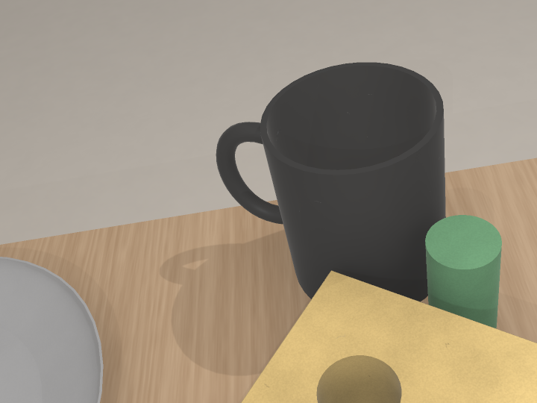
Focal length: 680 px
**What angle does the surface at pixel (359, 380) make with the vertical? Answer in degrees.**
0 degrees

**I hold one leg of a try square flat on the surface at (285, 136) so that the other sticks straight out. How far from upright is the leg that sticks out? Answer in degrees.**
90 degrees

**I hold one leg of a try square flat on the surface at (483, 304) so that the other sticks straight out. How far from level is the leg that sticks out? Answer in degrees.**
0 degrees

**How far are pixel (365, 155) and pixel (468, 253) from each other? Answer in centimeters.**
9.9 centimeters

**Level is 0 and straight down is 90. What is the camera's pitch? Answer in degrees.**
42 degrees

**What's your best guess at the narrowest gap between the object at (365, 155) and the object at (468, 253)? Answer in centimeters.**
0.6 centimeters

